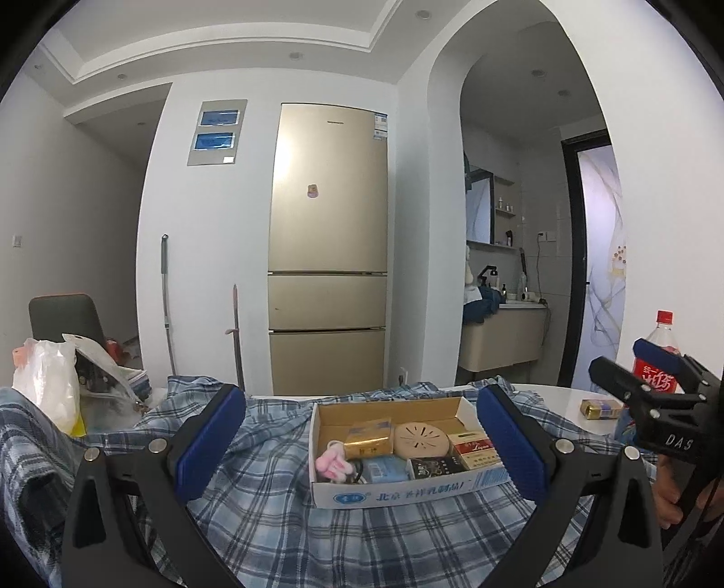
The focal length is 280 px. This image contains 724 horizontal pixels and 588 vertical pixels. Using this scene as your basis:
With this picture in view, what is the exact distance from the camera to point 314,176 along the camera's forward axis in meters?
1.105

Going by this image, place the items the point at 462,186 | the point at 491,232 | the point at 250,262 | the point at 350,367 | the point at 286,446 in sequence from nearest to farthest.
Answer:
the point at 286,446, the point at 350,367, the point at 462,186, the point at 250,262, the point at 491,232

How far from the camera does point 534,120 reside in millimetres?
1594

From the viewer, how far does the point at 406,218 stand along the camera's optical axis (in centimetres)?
163.3

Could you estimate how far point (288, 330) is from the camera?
116.1 centimetres

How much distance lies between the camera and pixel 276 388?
3.845 ft

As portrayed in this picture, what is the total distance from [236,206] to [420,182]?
109.2 centimetres

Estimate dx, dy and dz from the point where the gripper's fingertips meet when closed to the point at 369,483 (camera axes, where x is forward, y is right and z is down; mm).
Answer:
(114, 8, 149)

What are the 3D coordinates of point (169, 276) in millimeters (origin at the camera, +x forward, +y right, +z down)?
(1403, -1178, -175)

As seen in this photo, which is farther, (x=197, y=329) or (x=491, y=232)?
(x=491, y=232)

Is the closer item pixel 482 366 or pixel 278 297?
pixel 278 297

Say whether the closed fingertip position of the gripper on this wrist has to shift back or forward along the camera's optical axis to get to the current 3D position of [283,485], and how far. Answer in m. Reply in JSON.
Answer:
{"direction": "forward", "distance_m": 0.114}

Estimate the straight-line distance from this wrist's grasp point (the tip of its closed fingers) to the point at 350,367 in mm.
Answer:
1150

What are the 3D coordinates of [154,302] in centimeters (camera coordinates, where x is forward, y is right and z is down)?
(138.7, -129.5, -1.7)

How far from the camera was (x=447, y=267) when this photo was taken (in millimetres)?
1426

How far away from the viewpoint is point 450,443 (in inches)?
12.73

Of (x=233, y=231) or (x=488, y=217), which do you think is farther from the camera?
(x=488, y=217)

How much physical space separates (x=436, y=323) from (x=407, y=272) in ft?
1.198

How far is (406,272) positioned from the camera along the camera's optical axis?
1.648m

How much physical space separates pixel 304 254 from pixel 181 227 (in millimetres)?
931

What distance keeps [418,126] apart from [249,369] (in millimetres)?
1823

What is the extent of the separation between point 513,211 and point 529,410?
7.189 feet

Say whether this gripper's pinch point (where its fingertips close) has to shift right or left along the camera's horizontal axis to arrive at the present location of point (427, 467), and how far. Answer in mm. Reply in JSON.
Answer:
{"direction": "right", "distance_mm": 73}

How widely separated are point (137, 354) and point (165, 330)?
167.4 centimetres

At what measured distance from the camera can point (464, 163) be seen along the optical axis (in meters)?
1.451

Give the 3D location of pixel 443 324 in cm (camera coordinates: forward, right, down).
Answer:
(146.0, 43.8, 10.5)

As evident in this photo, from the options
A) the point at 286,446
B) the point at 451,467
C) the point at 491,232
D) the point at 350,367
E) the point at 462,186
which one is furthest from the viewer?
the point at 491,232
